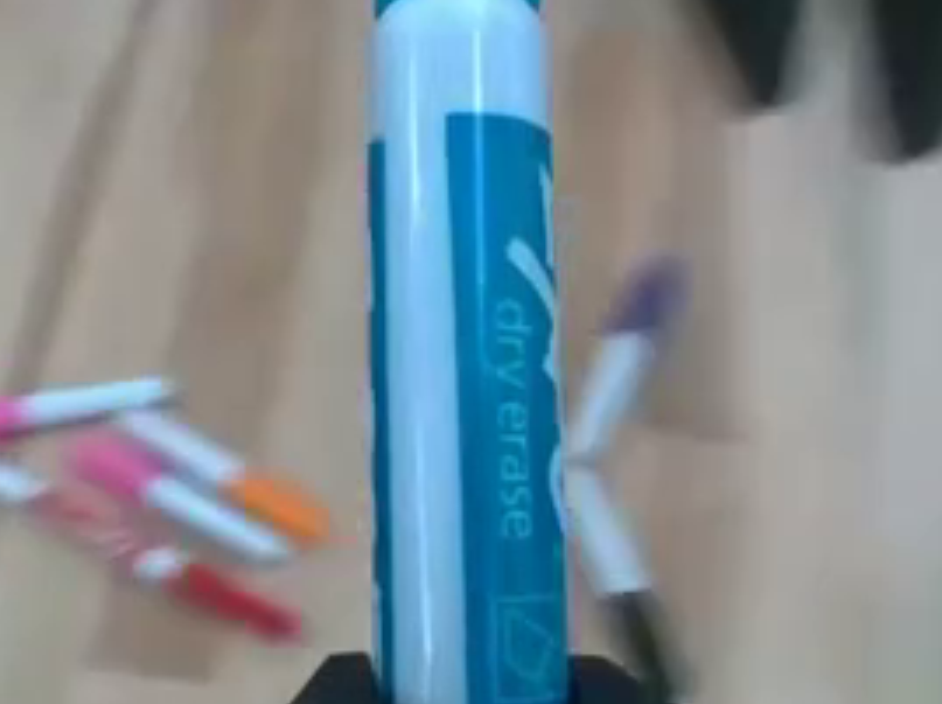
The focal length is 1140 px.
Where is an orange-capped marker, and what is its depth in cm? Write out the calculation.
Pixel: (267, 495)
Edges: (119, 414), (327, 530)
Apparent size = sqrt((327 - 119)^2 + (530 - 414)^2) = 238 px
True size ≈ 8.7 cm
Distance = focal length * true size / apparent size = 1140 * 8.7 / 238 = 41.7 cm
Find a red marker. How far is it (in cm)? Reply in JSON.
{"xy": [159, 565], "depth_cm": 39.3}
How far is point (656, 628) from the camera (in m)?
0.377
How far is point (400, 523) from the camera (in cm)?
9.6
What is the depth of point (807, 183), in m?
0.446
